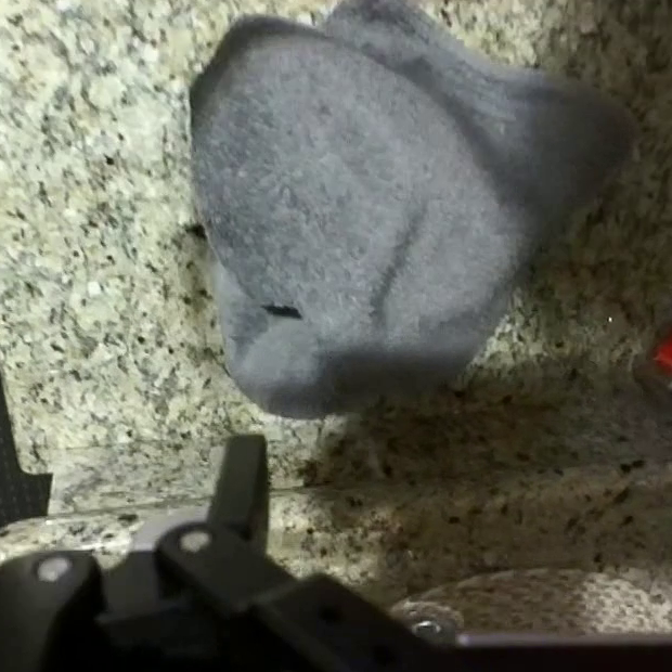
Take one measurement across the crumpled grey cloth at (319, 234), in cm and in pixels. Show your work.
Physical size ≈ 22.9 cm
Endpoints: (225, 358), (465, 46)
Size in pixels = √((465 - 225)² + (358 - 46)²) = 394 px
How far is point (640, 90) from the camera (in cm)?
52.0
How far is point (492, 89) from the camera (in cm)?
41.4
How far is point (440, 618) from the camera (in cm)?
55.1
